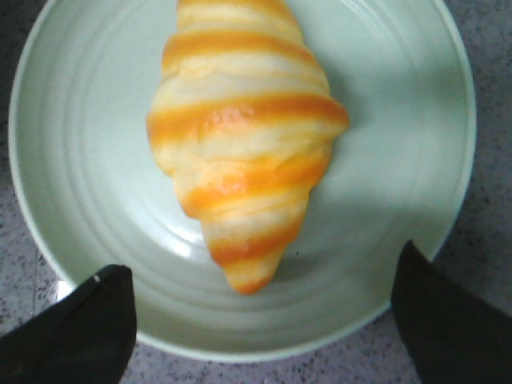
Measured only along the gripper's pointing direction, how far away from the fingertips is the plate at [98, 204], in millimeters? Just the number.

77

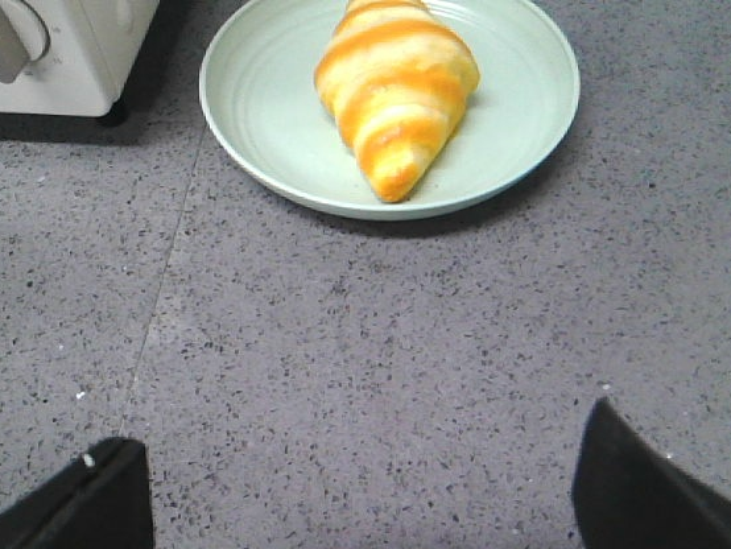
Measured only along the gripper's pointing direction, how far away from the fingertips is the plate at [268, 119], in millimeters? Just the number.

275

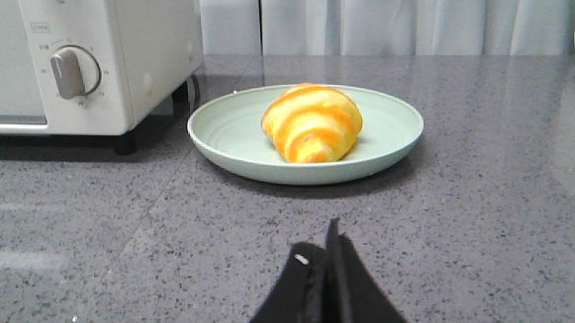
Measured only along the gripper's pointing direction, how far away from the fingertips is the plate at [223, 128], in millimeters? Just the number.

316

